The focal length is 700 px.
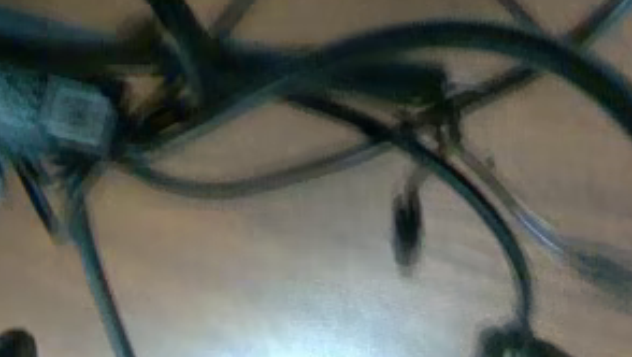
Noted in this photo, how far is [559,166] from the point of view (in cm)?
32.0

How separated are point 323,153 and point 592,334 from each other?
175mm

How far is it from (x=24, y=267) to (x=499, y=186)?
0.534 meters

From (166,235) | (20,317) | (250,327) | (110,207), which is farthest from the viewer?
(20,317)

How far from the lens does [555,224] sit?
323mm

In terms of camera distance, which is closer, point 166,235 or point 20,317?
point 166,235

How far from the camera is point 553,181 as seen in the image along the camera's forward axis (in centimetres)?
32.2

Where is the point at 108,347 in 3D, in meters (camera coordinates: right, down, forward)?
(-0.175, 0.141, 0.592)

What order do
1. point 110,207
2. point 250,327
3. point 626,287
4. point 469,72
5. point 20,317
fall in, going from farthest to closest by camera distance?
1. point 20,317
2. point 110,207
3. point 250,327
4. point 469,72
5. point 626,287

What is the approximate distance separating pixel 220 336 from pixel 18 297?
32.6cm

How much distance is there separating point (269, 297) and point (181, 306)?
9.8cm

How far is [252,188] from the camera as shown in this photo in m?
0.462

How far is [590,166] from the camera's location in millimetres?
311

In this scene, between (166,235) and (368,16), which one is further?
(166,235)

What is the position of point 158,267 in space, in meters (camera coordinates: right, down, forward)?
(-0.122, 0.068, 0.539)

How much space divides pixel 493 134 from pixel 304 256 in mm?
147

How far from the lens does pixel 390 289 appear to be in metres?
0.388

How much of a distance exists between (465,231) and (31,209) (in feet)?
1.606

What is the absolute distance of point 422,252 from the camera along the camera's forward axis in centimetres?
37.2

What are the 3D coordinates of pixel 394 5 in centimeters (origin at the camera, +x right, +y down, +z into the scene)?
(4.3, -9.5, 37.7)

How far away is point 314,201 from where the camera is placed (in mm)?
423

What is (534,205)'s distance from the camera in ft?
1.079
